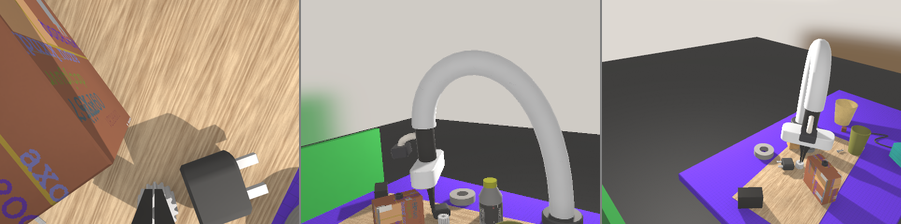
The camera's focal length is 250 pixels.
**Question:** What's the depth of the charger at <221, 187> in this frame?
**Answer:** Roughly 0.151 meters

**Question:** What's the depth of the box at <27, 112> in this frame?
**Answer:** Roughly 0.074 meters

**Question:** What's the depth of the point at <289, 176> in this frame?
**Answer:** Roughly 0.176 meters

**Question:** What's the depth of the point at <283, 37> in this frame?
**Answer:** Roughly 0.164 meters

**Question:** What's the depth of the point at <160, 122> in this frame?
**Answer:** Roughly 0.170 meters

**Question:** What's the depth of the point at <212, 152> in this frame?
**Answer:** Roughly 0.173 meters

